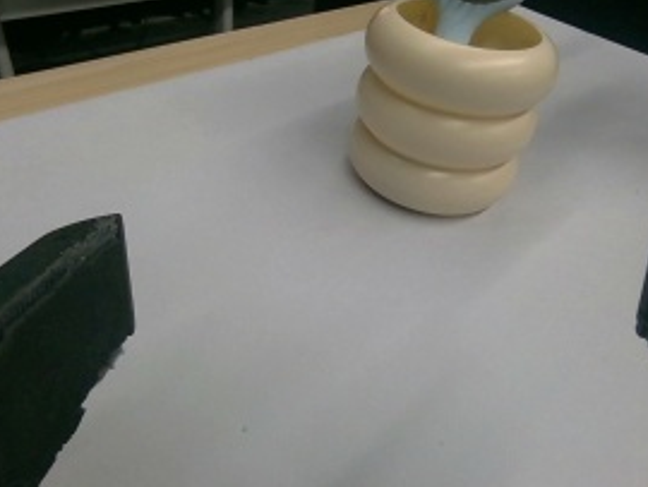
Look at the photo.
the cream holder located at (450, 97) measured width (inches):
4
